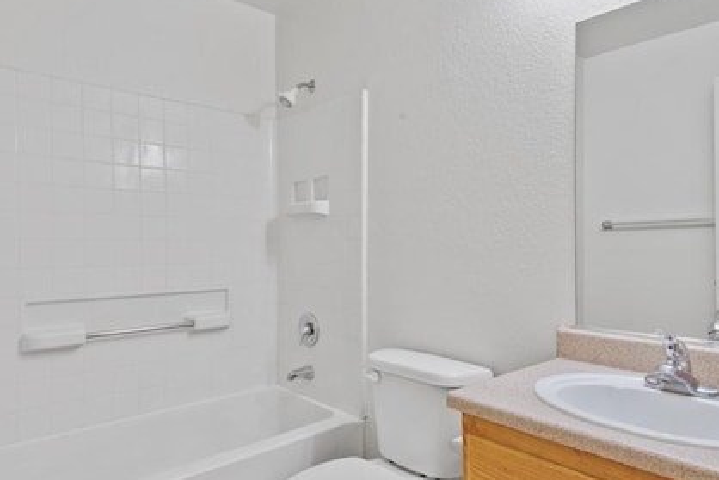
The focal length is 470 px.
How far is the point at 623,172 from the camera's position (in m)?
1.33

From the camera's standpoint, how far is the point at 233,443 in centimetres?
218

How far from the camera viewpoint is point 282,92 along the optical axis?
96.1 inches

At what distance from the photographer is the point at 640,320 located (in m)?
1.24

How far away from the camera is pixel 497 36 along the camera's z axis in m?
1.59

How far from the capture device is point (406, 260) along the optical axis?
1.84m

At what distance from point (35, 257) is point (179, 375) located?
0.79 m

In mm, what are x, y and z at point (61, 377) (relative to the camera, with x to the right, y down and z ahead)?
(-1220, 566, 1842)

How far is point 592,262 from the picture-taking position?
135cm

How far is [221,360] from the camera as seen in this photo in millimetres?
2300

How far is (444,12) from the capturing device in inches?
69.3

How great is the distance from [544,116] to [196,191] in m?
1.57

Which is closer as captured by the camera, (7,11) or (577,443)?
(577,443)

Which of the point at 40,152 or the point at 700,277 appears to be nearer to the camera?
the point at 700,277

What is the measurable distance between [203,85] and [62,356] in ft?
4.54

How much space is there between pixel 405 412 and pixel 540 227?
725 millimetres

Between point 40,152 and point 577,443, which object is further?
point 40,152

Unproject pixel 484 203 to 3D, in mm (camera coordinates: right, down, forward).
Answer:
(409, -111, 1595)

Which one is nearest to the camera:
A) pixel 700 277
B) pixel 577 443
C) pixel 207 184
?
pixel 577 443

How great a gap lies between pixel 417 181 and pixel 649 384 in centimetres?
103

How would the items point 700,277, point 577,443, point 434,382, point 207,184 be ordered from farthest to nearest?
point 207,184, point 434,382, point 700,277, point 577,443

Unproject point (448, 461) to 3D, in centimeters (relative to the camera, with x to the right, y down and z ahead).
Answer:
(28, 70, 143)

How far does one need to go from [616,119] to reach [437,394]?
93 cm
